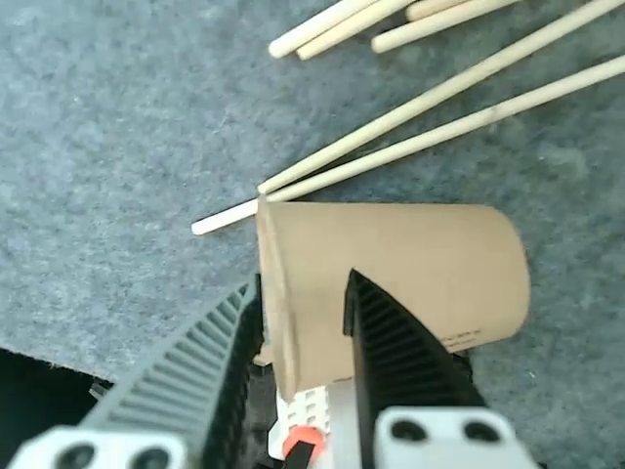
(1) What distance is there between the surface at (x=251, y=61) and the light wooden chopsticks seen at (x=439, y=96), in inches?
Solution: 2.7 in
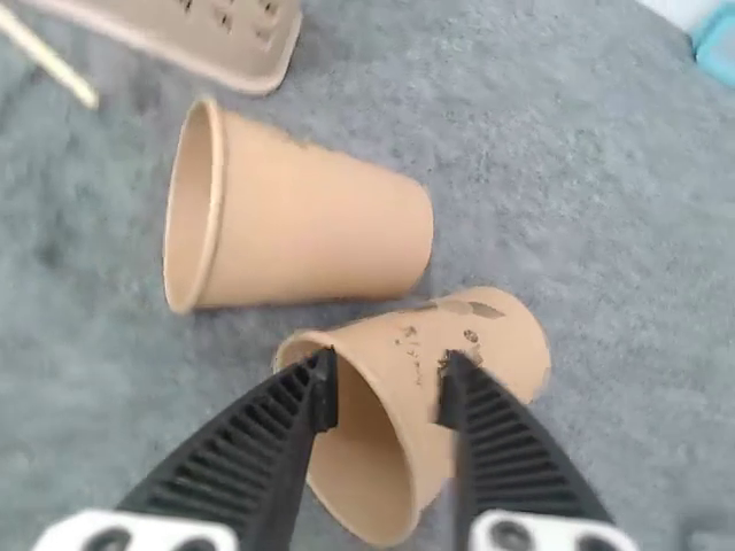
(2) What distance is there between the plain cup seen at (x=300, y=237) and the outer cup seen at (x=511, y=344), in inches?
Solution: 3.6 in
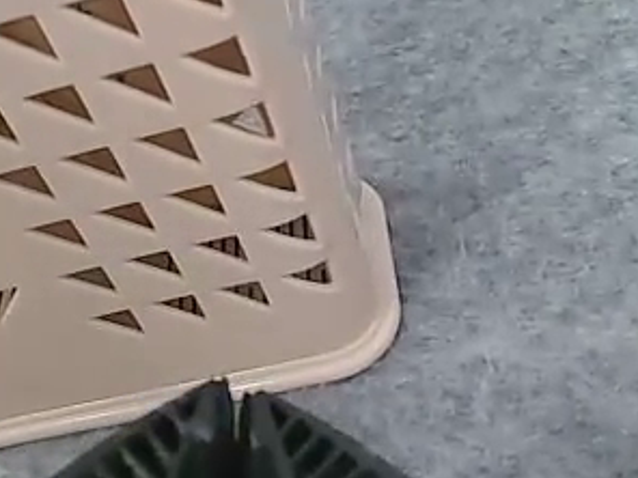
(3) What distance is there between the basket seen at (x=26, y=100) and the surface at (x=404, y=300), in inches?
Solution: 4.5 in
